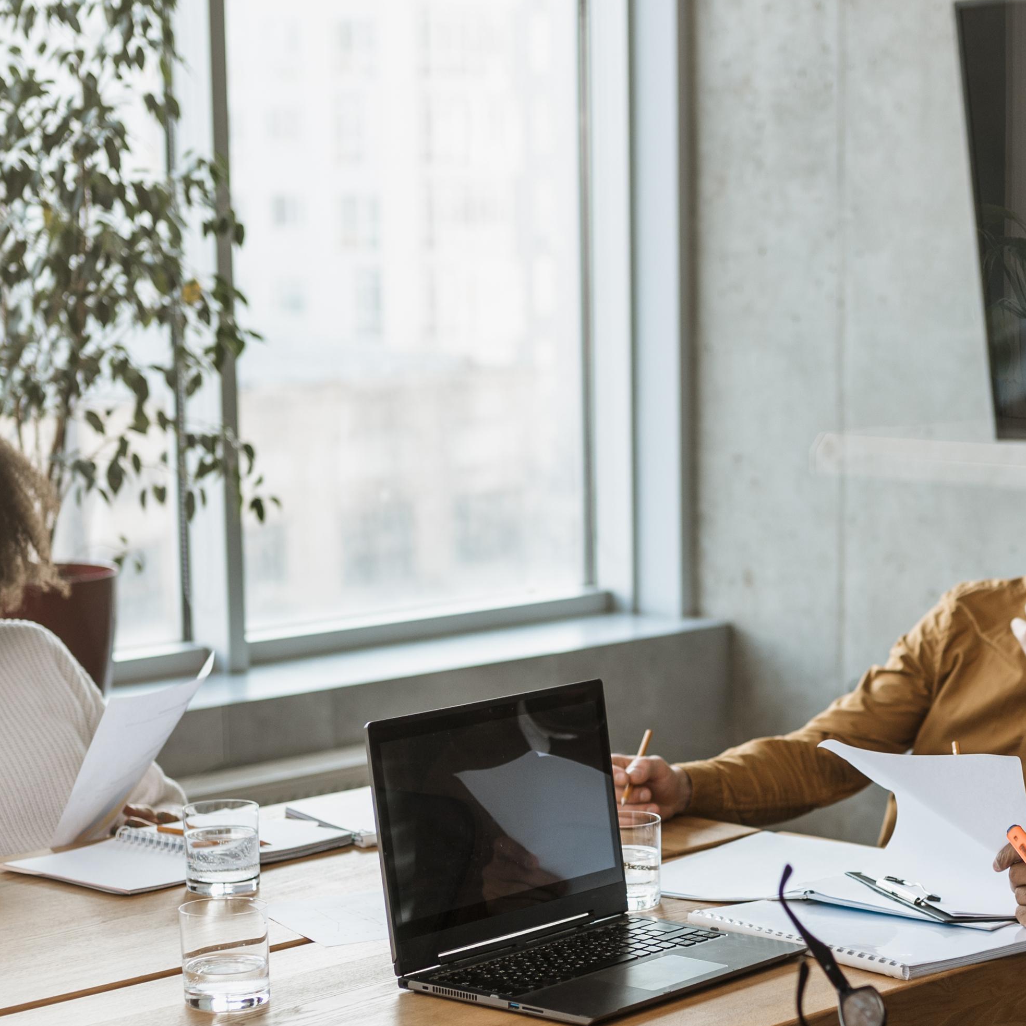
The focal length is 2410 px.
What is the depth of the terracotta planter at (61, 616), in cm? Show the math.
Edge pixels: (97, 564), (97, 688)
Physical size ≈ 20.0 cm
Apparent size = 688 − 564 = 124 px
Depth = focal length × physical size / apparent size = 2410 × 20.0 / 124 = 388.7 cm
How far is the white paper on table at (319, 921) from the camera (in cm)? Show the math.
Edge pixels: (267, 917), (384, 903)
Physical size ≈ 11.9 cm
Apparent size = √((384 − 267)² + (917 − 903)²) = 118 px
Depth = focal length × physical size / apparent size = 2410 × 11.9 / 118 = 243.0 cm
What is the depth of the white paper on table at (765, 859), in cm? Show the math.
Edge pixels: (661, 890), (886, 853)
Physical size ≈ 24.2 cm
Apparent size = √((886 − 661)² + (890 − 853)²) = 228 px
Depth = focal length × physical size / apparent size = 2410 × 24.2 / 228 = 255.8 cm
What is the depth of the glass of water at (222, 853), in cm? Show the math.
Edge pixels: (221, 799), (221, 897)
Physical size ≈ 8.8 cm
Apparent size = 897 − 799 = 98 px
Depth = focal length × physical size / apparent size = 2410 × 8.8 / 98 = 216.4 cm
